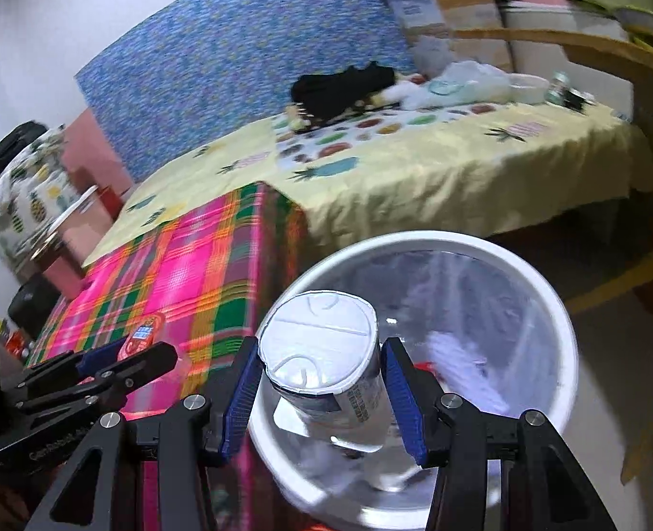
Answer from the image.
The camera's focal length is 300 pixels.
Prompt: From this vantage point, how far off is the spot at <237, 109>?
A. 176.8 centimetres B. 124.1 centimetres C. 251.9 centimetres D. 87.1 centimetres
Response: B

Prompt: Find how much deeper the spot at <366, 469> is than the spot at <355, 514> in this image.
A. 2.2 centimetres B. 4.3 centimetres
Response: B

Prompt: From where this photo was taken, how far away is the spot at <472, 353>?
A. 28.6 centimetres B. 72.7 centimetres C. 45.6 centimetres D. 116.1 centimetres
Response: A

Prompt: How far is the spot at <472, 353> located from the spot at <345, 184>?
A. 58.8 centimetres B. 40.1 centimetres
Response: B

Prompt: Give the depth of the spot at <345, 184> relative to the camera.
A. 56.8 centimetres B. 147.3 centimetres C. 91.5 centimetres
Response: A

Prompt: I'd like to know the distance between the spot at <149, 216> and the spot at <355, 514>.
A. 102.1 centimetres B. 64.6 centimetres
Response: A

